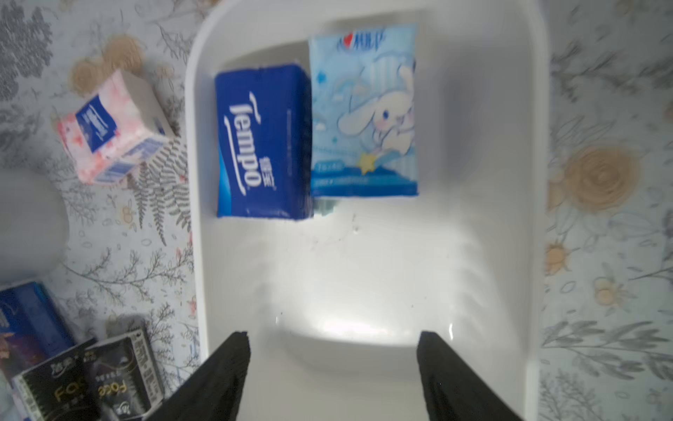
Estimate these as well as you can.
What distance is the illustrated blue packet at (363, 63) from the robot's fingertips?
Distance is 11.2 cm.
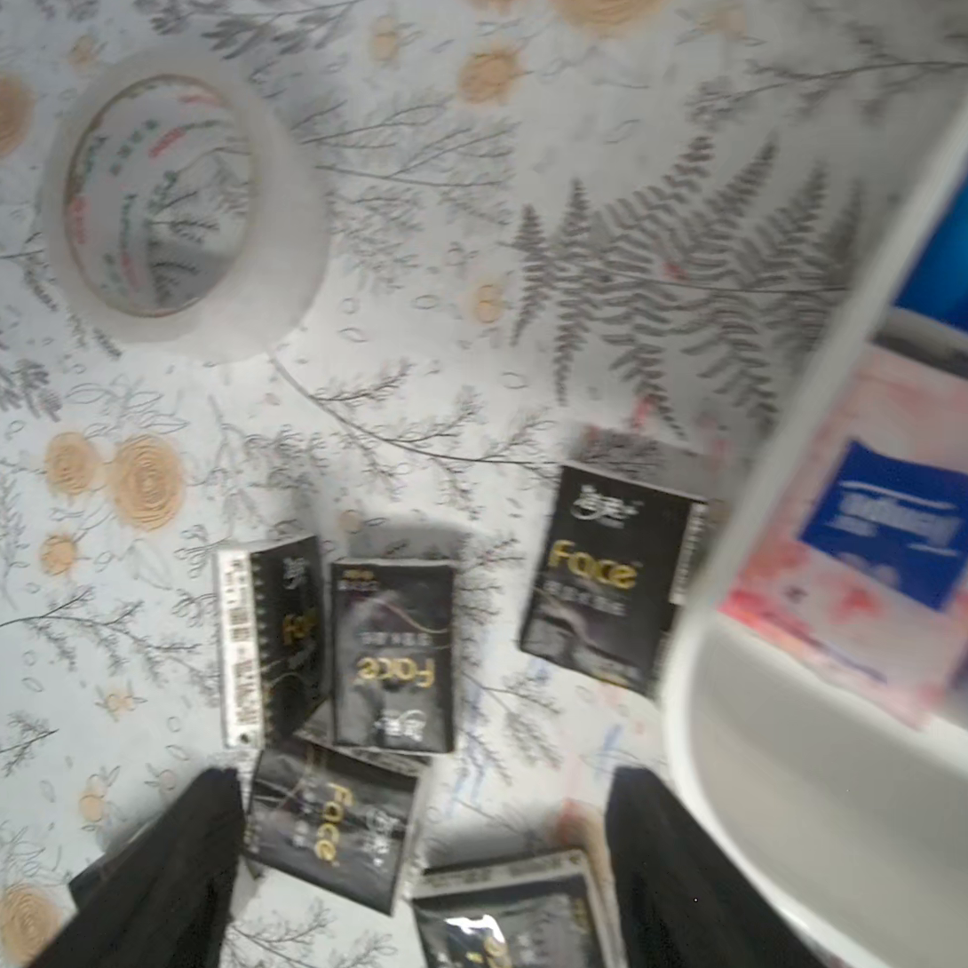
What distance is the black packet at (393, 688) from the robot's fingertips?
Distance is 11.9 cm.
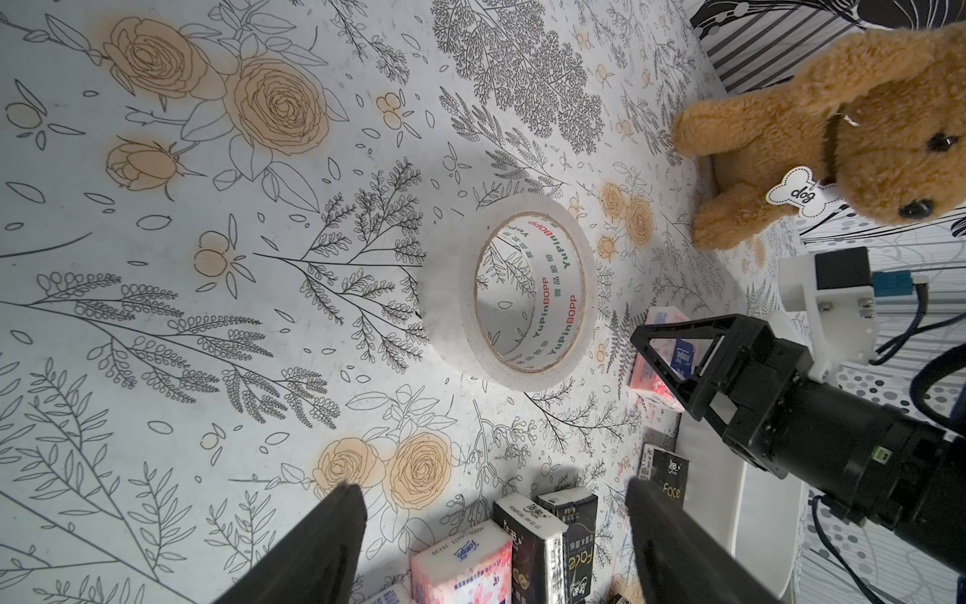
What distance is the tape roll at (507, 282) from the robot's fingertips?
Distance is 14.6 cm.
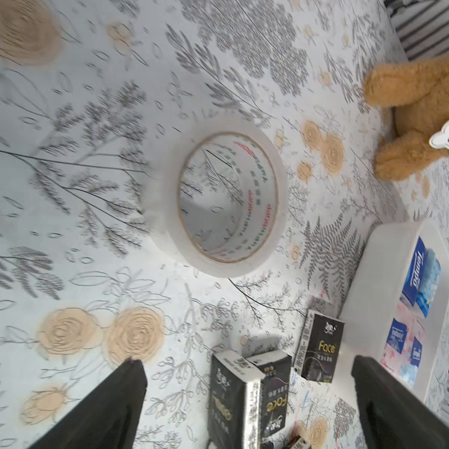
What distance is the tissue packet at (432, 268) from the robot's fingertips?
Distance is 33.9 cm.
